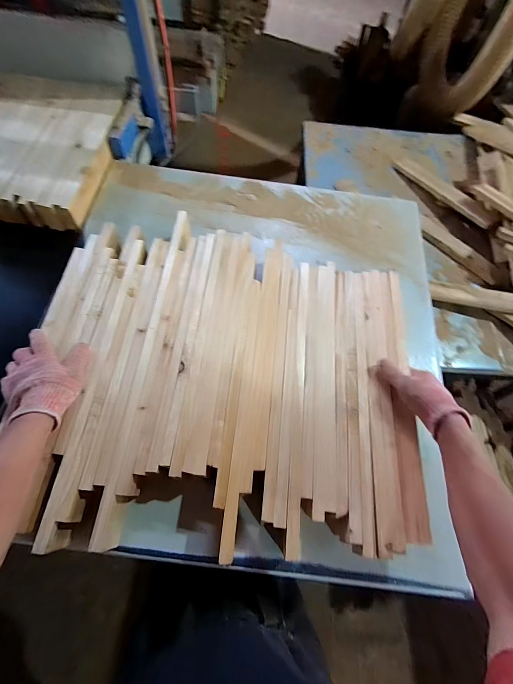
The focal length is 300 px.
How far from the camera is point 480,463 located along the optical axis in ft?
1.24

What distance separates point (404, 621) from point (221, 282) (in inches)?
57.51

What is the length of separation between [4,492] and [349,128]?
1789 mm

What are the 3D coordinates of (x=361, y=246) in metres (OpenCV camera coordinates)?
(0.262, -0.230, 0.782)

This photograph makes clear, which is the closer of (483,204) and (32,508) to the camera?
(32,508)

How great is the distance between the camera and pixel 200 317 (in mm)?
580

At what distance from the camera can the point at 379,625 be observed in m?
1.08

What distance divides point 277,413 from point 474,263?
3.324ft

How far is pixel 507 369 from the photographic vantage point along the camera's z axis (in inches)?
35.82

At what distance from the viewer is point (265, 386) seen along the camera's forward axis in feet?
1.72

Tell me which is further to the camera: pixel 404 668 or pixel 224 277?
pixel 404 668

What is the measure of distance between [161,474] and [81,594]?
1284mm

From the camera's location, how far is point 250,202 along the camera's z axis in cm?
84.0

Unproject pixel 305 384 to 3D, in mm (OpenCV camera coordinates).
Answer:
(86, 79, 528)

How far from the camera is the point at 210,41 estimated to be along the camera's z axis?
5.337 ft

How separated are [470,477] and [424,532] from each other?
0.11 m

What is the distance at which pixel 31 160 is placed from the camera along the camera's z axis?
0.80 m

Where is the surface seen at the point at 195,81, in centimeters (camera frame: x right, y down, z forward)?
(-28.2, -117.7, 151.4)

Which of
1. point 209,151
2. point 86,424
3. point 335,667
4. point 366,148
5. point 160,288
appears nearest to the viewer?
point 86,424

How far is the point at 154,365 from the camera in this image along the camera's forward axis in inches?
20.84

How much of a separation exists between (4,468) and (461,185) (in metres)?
1.68

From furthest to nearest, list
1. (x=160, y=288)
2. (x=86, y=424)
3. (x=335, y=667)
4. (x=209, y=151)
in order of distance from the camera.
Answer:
(x=209, y=151)
(x=335, y=667)
(x=160, y=288)
(x=86, y=424)
